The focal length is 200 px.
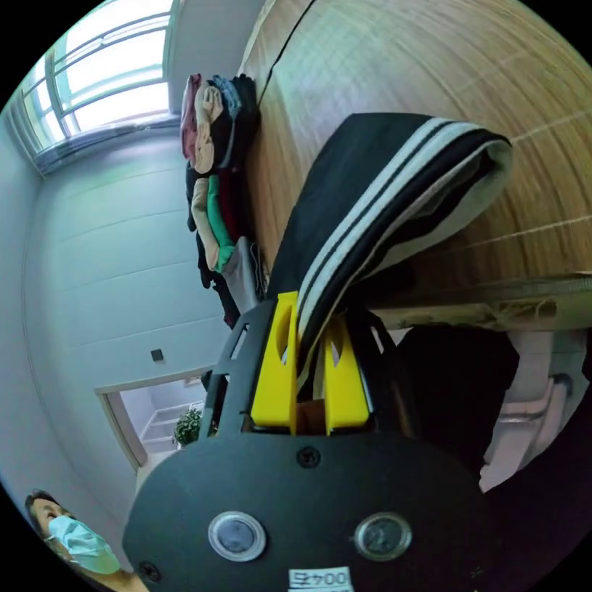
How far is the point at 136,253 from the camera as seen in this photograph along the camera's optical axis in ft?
5.412

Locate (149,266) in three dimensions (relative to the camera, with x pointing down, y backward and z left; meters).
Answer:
(-0.296, -1.694, 1.430)

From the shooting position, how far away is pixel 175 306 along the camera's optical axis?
176.2cm

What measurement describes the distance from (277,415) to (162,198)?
8.066 ft

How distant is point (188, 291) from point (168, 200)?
100.0 cm

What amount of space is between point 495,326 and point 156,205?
250.6cm

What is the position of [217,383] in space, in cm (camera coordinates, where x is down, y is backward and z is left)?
(3.3, -7.2, 3.1)

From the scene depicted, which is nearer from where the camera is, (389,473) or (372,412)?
(389,473)

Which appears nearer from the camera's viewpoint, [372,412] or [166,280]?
[372,412]

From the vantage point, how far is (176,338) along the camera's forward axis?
173.7 cm

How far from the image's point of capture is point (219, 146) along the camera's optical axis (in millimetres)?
648

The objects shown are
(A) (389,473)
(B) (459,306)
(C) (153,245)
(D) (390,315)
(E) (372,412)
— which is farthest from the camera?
(C) (153,245)

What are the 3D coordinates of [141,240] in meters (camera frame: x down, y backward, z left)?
(-0.562, -1.674, 1.552)

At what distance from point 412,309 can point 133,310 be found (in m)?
2.186

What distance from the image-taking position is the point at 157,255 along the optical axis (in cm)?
173.3

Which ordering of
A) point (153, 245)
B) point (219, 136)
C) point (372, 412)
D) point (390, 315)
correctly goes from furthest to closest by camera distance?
point (153, 245), point (219, 136), point (390, 315), point (372, 412)

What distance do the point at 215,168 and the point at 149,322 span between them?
61.92 inches

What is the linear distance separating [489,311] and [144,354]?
2246mm

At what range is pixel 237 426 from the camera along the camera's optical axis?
5.6 centimetres

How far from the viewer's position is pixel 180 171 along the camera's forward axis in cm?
183.2

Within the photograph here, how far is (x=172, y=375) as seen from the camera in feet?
5.510

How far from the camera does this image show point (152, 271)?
1.703 metres

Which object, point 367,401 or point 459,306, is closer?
point 367,401
